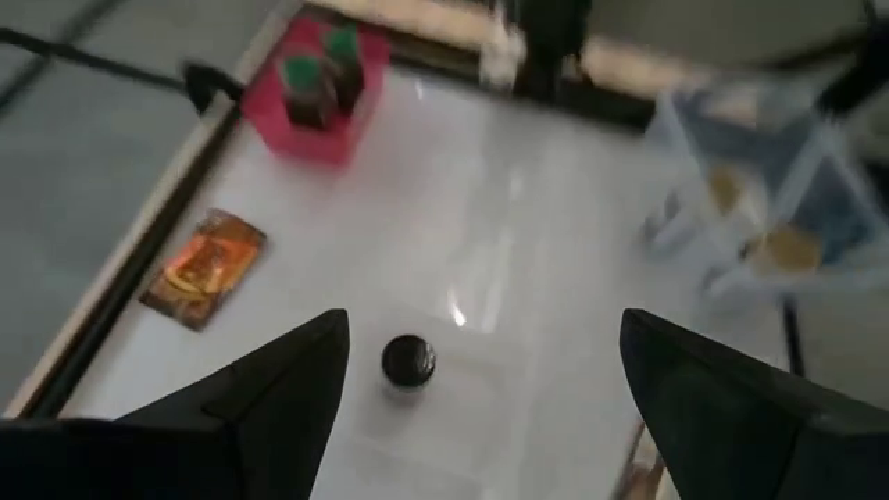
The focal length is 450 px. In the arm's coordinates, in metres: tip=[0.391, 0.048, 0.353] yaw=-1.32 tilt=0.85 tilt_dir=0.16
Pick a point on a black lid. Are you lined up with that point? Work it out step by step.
Black lid: at (409, 353)
Going straight down, the gripper lands at: (424, 456)
Gap right in the image ≈ -0.019 m
Gap up in the image ≈ 0.068 m
Image right, in the arm's axes = (cos(yaw), sin(yaw)) = (cos(-1.32), sin(-1.32)) = (0.248, -0.969)
Image up, in the arm's axes = (-sin(yaw), cos(yaw)) = (0.969, 0.248)
Move = gap right * image right + gap up * image up = -0.019 * (0.248, -0.969) + 0.068 * (0.969, 0.248) = (0.061, 0.035) m
Goal = tip + move = (0.391, 0.048) + (0.061, 0.035) = (0.452, 0.083) m
Length of the move = sqrt(0.061^2 + 0.035^2) = 0.070 m
Lined up (within 0.02 m)? 0.070 >= 0.02, so no
